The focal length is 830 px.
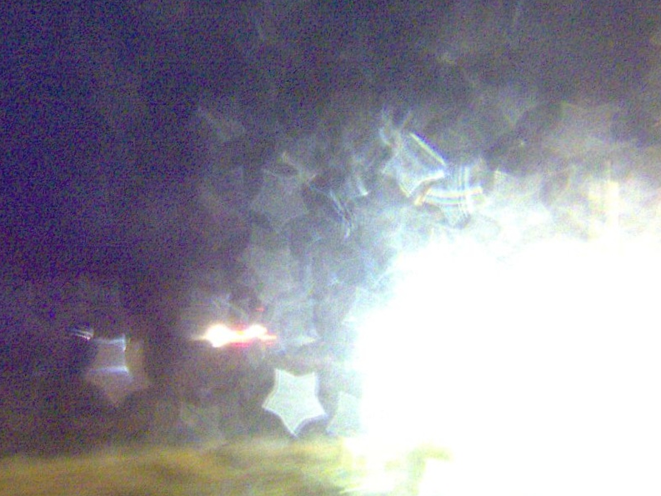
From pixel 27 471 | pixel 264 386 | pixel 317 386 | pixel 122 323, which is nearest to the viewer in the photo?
pixel 27 471

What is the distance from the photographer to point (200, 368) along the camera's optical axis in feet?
122

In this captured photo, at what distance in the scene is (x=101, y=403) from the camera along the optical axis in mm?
32984

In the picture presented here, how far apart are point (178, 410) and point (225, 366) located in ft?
20.4

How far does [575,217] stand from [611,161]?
861 mm

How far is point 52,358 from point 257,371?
139 ft

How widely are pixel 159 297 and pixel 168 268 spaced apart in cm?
233

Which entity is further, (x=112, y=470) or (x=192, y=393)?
(x=192, y=393)

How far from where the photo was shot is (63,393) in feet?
113

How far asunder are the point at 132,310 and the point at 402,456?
50909mm

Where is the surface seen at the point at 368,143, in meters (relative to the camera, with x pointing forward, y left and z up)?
(2.40, -0.10, 0.28)

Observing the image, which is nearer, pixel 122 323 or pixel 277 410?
pixel 277 410

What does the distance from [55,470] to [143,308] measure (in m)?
32.5

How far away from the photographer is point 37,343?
232 feet

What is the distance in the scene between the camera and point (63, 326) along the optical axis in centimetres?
7332

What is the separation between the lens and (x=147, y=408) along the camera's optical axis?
31654mm

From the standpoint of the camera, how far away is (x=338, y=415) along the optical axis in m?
22.5

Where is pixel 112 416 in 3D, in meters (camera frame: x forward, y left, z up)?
(31.21, 8.53, -6.35)

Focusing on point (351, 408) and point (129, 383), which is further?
point (129, 383)

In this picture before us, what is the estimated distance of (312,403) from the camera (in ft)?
88.8

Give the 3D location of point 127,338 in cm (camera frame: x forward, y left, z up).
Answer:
(5681, 1429, -614)

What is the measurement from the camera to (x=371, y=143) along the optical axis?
2503 millimetres

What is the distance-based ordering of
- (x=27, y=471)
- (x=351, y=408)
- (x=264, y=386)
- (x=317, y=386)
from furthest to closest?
1. (x=264, y=386)
2. (x=317, y=386)
3. (x=27, y=471)
4. (x=351, y=408)
